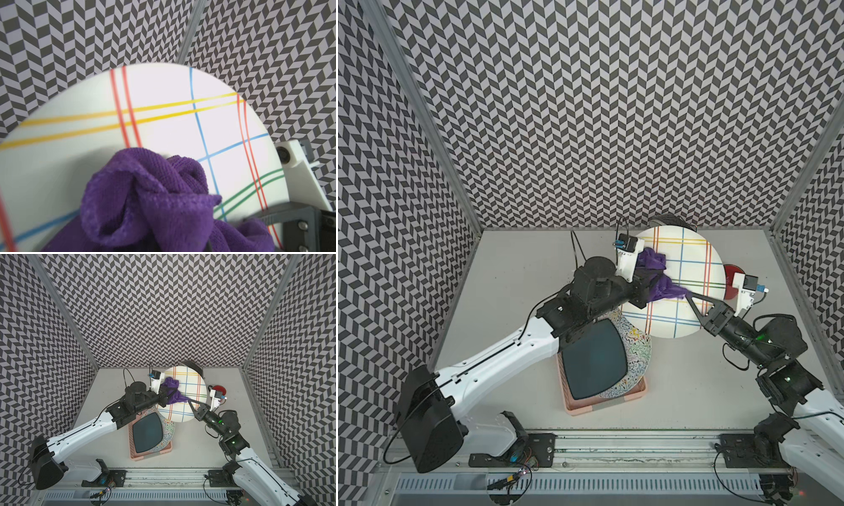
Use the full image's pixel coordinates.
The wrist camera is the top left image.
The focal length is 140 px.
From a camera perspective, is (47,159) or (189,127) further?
(189,127)

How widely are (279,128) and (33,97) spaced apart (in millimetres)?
794

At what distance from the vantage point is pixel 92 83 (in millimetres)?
86

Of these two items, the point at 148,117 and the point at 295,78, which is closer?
the point at 148,117

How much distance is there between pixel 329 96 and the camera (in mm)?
423

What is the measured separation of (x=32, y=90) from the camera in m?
0.364

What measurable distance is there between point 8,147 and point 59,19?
1.251ft

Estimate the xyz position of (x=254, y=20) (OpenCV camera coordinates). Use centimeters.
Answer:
(29.7, -34.0, 49.7)

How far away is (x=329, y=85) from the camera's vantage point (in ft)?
1.368

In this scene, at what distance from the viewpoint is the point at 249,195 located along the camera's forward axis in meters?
0.131

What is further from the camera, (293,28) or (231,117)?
(293,28)

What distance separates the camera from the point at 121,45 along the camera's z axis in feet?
1.500

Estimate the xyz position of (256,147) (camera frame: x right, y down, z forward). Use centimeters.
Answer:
(8.8, 2.0, 14.2)

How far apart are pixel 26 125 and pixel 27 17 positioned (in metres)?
0.361

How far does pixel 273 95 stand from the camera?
0.512 metres

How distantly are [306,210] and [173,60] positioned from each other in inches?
26.37

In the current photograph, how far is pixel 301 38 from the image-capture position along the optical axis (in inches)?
17.01
